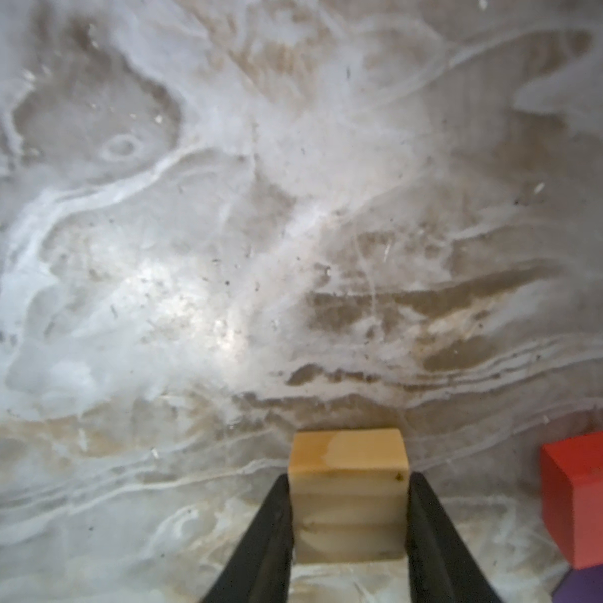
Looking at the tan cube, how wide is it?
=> roughly 0.029 m
